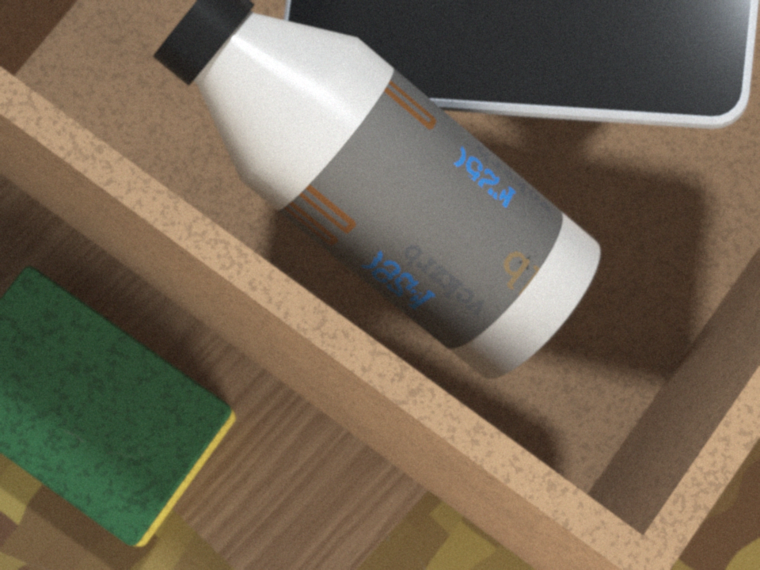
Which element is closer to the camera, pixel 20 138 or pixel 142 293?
pixel 20 138

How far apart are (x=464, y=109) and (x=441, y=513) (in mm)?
178

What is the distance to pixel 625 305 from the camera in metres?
0.547

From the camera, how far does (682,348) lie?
0.544 m

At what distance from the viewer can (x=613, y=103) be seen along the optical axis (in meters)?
0.409

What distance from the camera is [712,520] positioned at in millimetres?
535

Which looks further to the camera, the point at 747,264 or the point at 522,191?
the point at 747,264

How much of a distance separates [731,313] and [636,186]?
8.1 centimetres

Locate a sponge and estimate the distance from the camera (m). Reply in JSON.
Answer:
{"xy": [99, 410], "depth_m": 0.511}

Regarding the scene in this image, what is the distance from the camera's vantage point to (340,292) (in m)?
0.545

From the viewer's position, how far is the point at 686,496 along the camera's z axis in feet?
1.203

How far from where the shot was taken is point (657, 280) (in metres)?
0.549

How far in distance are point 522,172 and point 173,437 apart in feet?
0.564

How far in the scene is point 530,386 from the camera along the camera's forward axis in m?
0.540

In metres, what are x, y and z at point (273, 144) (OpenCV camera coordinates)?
(-0.029, -0.038, 0.383)

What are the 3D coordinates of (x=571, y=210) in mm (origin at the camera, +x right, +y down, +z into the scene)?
(76, -29, 554)

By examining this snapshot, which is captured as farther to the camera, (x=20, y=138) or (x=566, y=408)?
(x=566, y=408)

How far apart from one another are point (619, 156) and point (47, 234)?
0.229m
